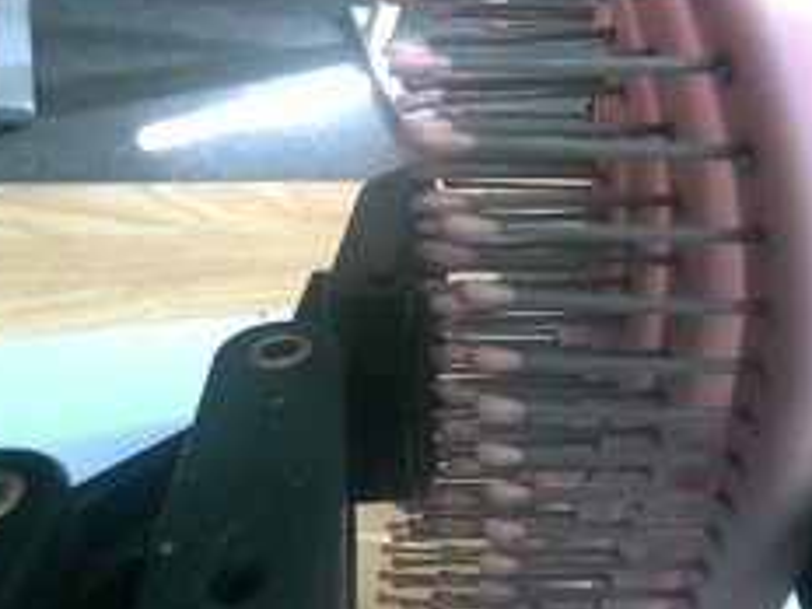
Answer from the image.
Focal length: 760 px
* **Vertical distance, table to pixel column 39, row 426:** 0.000m
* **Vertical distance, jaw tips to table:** 0.147m
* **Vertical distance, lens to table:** 0.214m
